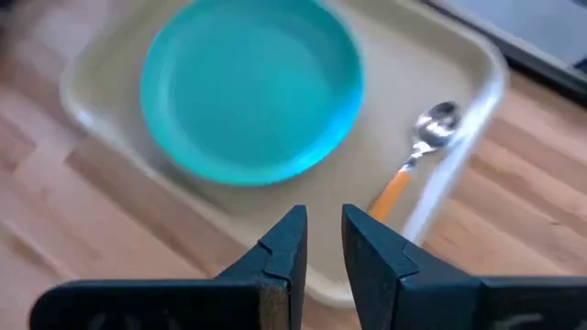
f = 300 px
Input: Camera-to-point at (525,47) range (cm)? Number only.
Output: 36.4
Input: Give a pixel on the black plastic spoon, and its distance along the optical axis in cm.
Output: No black plastic spoon visible.
